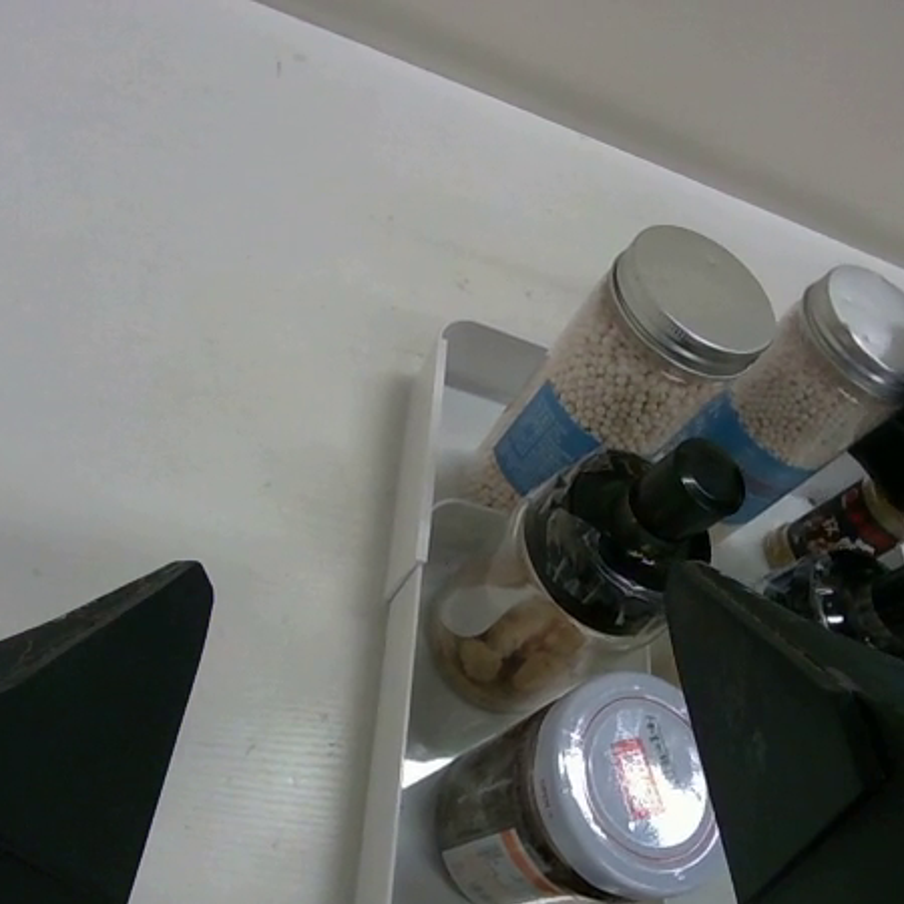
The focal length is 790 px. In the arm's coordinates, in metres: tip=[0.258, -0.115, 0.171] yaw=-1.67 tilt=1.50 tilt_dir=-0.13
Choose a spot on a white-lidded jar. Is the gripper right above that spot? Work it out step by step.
White-lidded jar: at (607, 784)
Spot straight below the gripper: (261, 788)
Error right in the image ≈ 0.076 m
Error up in the image ≈ -0.016 m
Image right, in the arm's axes = (cos(yaw), sin(yaw)) = (cos(-1.67), sin(-1.67)) = (-0.099, -0.995)
Image up, in the arm's axes = (-sin(yaw), cos(yaw)) = (0.995, -0.099)
Move = error right × image right + error up × image up = 0.076 × (-0.099, -0.995) + (-0.016) × (0.995, -0.099) = (-0.023, -0.074) m
Goal = tip + move = (0.258, -0.115) + (-0.023, -0.074) = (0.235, -0.189) m
Length of the move = √((-0.023)² + (-0.074)²) = 0.077 m
Lined up (within 0.02 m)? 0.077 ≥ 0.02, so no
